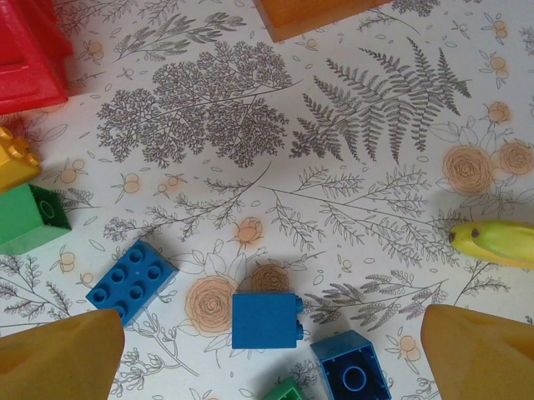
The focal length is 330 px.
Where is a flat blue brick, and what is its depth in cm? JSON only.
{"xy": [131, 281], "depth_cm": 20.7}
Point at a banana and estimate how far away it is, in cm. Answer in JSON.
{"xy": [492, 242], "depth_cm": 19.3}
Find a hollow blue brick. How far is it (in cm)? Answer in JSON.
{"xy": [350, 371], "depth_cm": 18.9}
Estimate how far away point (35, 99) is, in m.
0.219
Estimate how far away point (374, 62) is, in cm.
26.6
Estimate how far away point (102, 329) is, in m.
0.083
